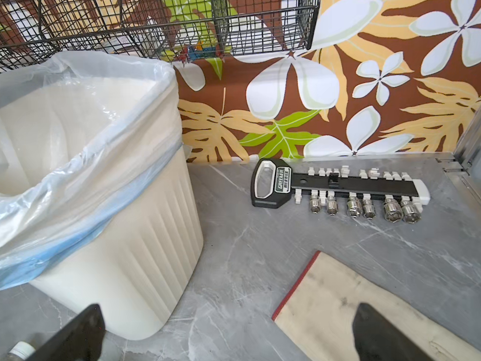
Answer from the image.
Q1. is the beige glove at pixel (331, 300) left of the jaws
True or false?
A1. false

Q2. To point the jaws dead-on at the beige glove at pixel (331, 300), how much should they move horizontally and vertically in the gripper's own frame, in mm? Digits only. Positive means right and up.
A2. 152, -215

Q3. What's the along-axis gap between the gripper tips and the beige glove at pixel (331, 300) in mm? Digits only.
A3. 175

